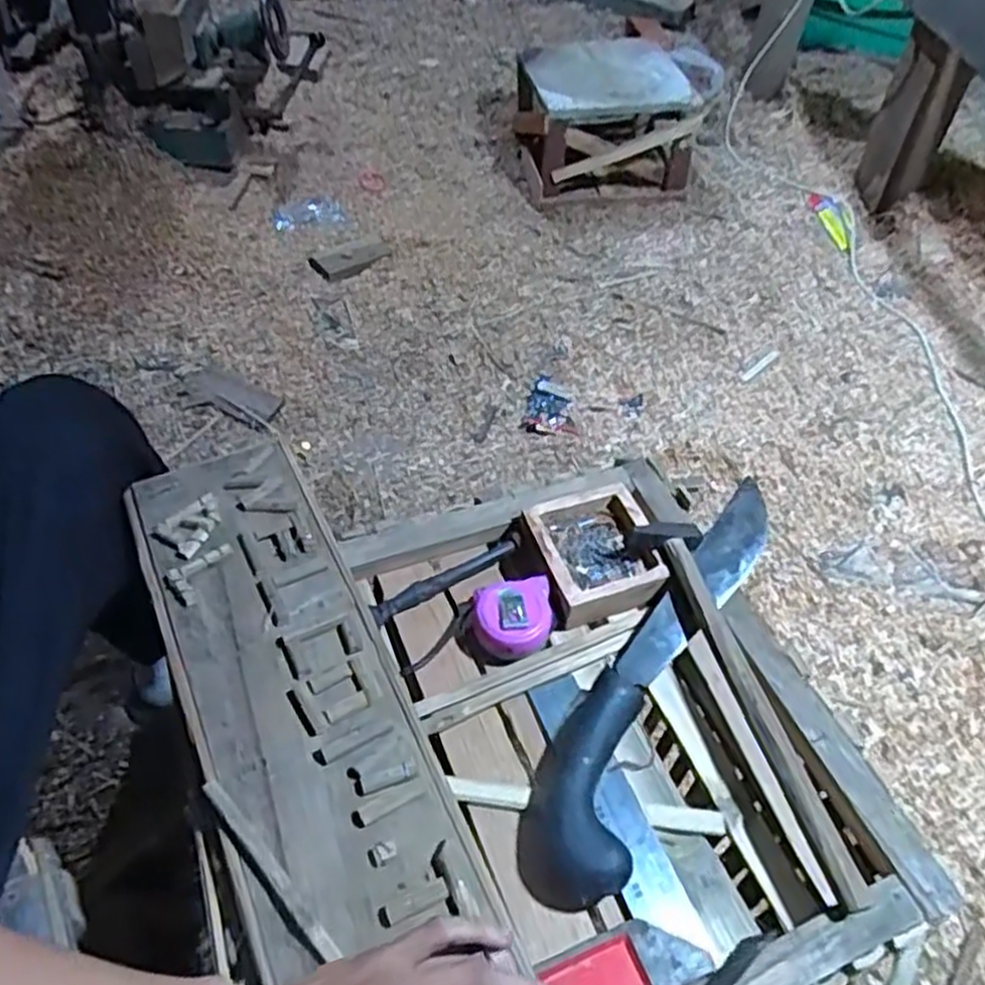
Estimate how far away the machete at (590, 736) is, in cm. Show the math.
Opposite edges: (746, 477), (570, 912)
Real size ≈ 34.3 cm
Size in the image = √((746 - 570)² + (912 - 477)²) = 469 px
Focal length ≈ 780 px
Distance = focal length · real size / size in the image = 780 · 34.3 / 469 = 57.0 cm
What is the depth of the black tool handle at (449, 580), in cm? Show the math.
Opposite edges: (373, 617), (516, 540)
Real size ≈ 12.8 cm
Size in the image = √((516 - 373)² + (617 - 540)²) = 162 px
Distance = focal length · real size / size in the image = 780 · 12.8 / 162 = 61.6 cm
